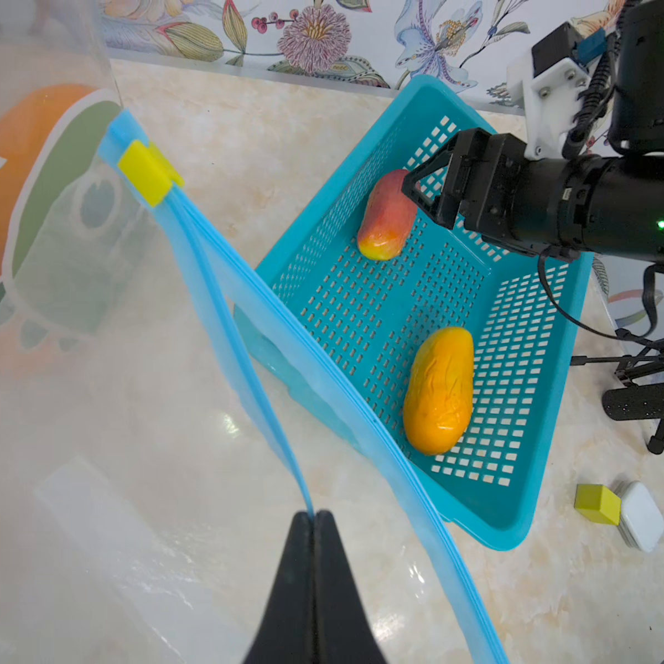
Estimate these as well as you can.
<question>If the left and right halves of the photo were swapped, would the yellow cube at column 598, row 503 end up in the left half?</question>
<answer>yes</answer>
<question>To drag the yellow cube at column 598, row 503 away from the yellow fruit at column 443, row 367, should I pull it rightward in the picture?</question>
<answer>yes</answer>
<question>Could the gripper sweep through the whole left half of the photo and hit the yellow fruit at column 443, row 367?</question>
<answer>no</answer>
